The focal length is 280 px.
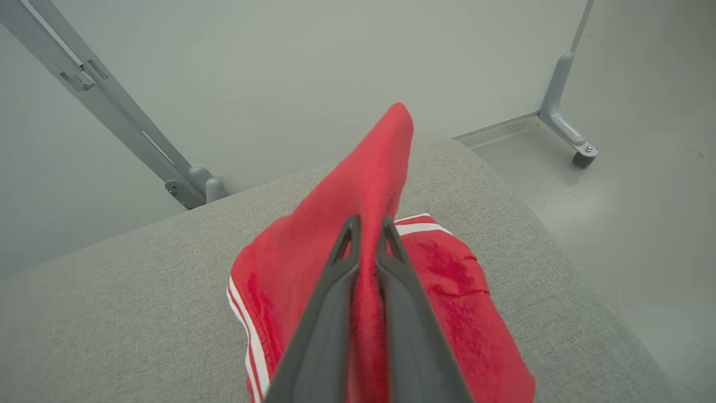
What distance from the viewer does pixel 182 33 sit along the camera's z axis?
1.349ft

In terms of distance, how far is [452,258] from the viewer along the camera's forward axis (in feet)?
0.748

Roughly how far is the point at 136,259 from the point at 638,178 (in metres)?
1.163

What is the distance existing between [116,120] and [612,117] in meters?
1.365

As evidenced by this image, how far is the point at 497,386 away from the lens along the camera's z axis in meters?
0.179

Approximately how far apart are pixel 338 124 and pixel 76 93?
1.511ft

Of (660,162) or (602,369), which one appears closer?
(602,369)

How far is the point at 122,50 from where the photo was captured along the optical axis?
1.325 ft

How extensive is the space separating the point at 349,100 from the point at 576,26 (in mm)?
576

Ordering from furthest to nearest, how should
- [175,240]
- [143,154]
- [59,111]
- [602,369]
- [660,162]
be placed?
[660,162]
[143,154]
[59,111]
[175,240]
[602,369]

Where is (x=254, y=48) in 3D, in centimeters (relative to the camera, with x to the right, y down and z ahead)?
(-17.6, -25.9, 45.9)

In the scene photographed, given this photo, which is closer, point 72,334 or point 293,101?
point 72,334

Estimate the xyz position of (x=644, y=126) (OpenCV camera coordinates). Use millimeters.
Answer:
(940, -246, 860)

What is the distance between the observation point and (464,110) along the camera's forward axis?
71.5 cm

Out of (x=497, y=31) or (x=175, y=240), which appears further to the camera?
(x=497, y=31)

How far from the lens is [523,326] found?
226 millimetres

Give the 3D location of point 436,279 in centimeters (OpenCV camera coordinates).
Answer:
(6.3, 6.2, 22.2)

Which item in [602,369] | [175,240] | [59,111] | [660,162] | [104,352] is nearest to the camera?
[602,369]

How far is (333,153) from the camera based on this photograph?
68.2 centimetres

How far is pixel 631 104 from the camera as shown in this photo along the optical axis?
0.910m

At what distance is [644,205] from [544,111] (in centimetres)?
37.2

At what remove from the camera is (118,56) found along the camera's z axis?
409mm

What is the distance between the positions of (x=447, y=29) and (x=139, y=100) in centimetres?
58.8
